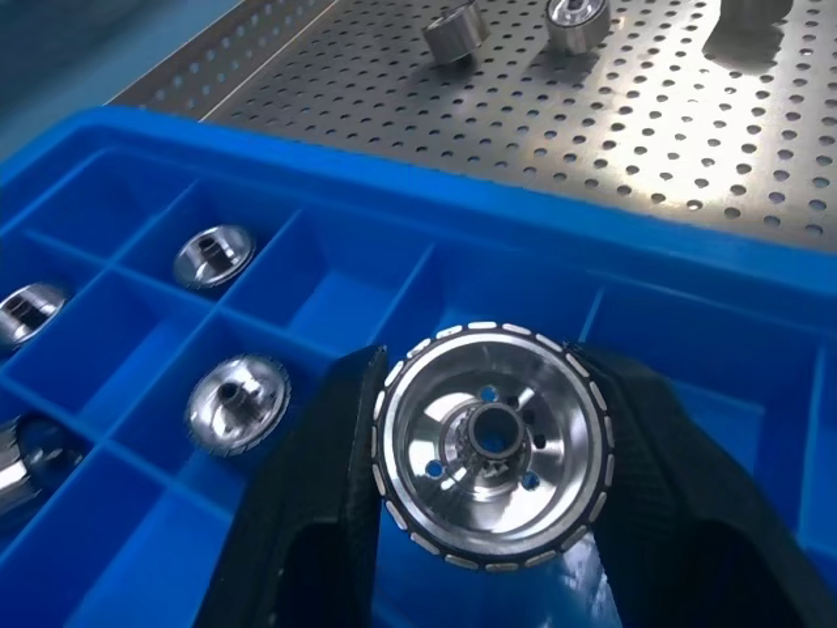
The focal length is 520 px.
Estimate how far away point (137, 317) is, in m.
0.202
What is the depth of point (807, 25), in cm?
28.4
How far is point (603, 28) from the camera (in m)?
0.285
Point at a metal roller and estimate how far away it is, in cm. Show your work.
Pixel: (492, 450)
Endpoints: (493, 323), (493, 571)
Size in the image = 571 - 323 = 248 px
Real size: about 3.8 cm
Depth = focal length * real size / size in the image = 520 * 3.8 / 248 = 8.0 cm
